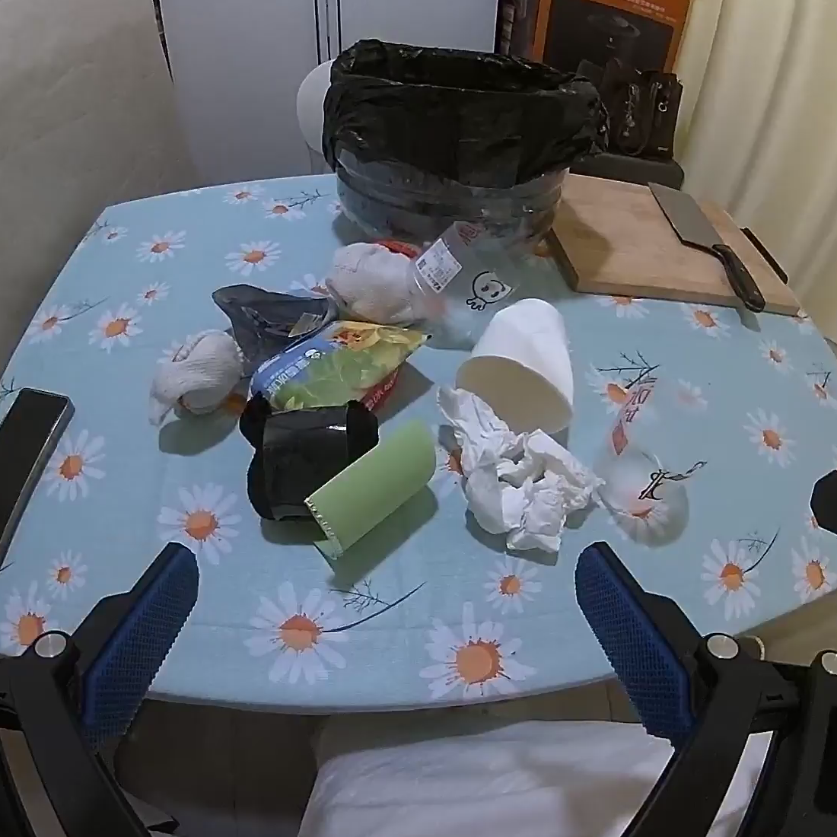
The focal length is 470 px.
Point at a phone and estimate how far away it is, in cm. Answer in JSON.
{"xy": [10, 481], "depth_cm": 29.1}
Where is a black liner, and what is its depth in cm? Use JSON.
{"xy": [455, 127], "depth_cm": 29.7}
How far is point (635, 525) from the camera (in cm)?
28.6
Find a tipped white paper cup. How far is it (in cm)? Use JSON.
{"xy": [527, 363], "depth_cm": 29.7}
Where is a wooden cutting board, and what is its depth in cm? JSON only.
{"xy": [660, 249], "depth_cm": 45.5}
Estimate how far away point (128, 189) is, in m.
0.674
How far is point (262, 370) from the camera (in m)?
0.329
